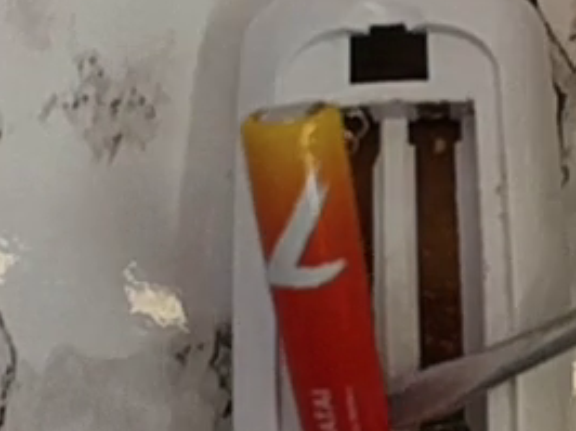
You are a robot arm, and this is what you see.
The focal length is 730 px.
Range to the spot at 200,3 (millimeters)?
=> 112 millimeters.
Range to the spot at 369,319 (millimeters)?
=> 79 millimeters.
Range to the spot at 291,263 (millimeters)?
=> 75 millimeters.
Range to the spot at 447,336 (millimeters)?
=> 88 millimeters.
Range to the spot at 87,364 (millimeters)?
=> 100 millimeters.
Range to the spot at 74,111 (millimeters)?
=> 104 millimeters.
